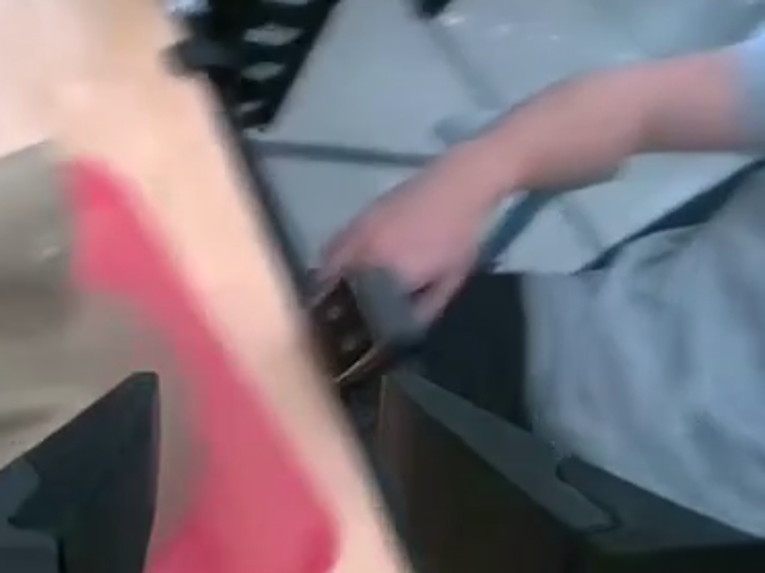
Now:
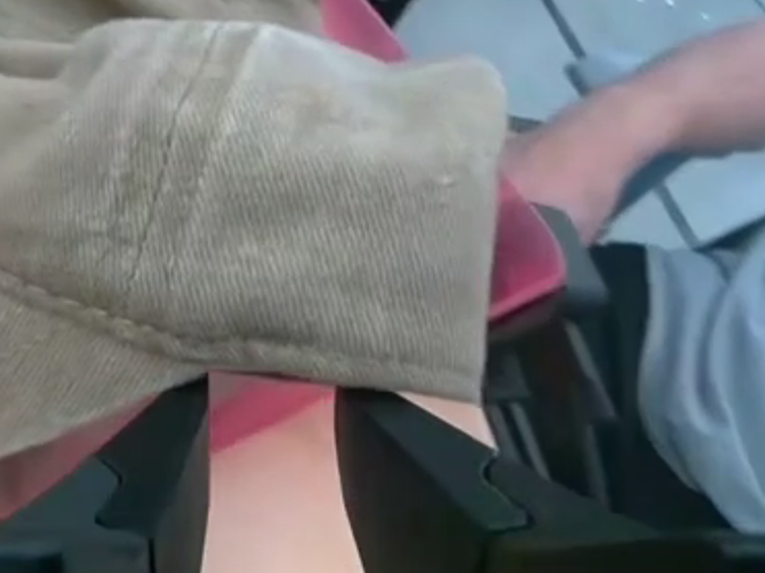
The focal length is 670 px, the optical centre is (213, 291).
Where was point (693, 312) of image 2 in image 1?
[569, 329]
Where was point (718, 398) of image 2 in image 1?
[596, 404]
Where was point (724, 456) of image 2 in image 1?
[607, 455]
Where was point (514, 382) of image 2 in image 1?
[370, 414]
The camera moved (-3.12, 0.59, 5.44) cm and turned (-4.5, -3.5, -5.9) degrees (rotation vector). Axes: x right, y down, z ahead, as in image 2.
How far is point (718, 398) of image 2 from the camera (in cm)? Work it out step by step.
Match in image 1: (596, 404)
Lens distortion: small
Without the rotation = (596, 404) rotated by (4.5, 3.5, 5.9) degrees = (635, 395)
Shift in x = 635 − 718 = -83 px
Pixels from centre = 635 − 213 = 422 px
Depth = (focal length × move right − pixels from centre × move ahead) ÷ shift = (670 × (-3.12) − 422 × 5.44) ÷ (-83) = (-2090.4 − 2295.68) ÷ (-83) = -4386.08 ÷ (-83) = 52.8 cm
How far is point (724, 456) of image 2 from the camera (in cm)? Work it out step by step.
Match in image 1: (607, 455)
Lens distortion: too large to triangulate
Estimated depth ≈ 50.3 cm
